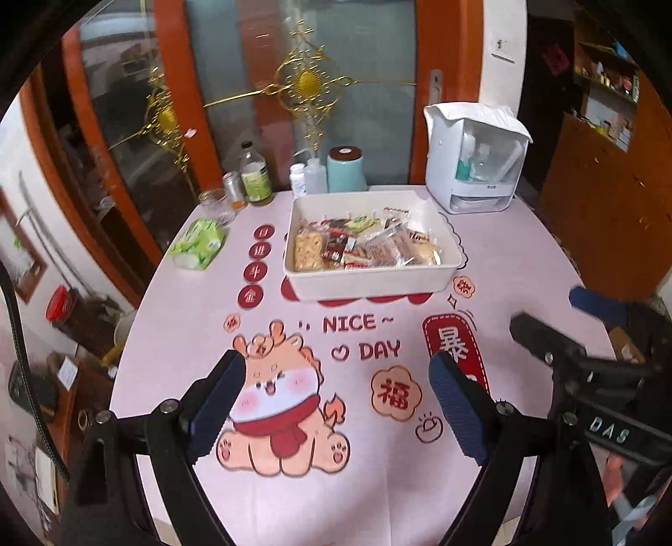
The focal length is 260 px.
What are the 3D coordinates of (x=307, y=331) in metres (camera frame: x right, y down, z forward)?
(-0.047, 0.082, 0.451)

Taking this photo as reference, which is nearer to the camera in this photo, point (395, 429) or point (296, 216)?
point (395, 429)

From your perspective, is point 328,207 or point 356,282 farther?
point 328,207

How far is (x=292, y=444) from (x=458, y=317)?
36.2 centimetres

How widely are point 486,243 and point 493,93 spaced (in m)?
0.463

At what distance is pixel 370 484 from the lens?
28.2 cm

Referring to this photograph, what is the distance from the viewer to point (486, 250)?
1.821 feet

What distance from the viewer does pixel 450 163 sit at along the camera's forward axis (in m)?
0.534

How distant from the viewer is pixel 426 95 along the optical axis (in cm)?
54.5

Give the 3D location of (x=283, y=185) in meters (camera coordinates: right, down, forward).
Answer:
(-0.163, -0.324, 0.786)

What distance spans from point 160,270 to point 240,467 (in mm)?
532

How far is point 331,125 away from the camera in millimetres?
639

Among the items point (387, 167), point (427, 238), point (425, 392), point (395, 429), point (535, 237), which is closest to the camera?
point (395, 429)

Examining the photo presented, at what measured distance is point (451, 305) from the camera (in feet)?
1.521

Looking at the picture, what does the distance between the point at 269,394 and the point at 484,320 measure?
1.350ft

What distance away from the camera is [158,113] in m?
0.538

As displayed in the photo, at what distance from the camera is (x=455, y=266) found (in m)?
0.415
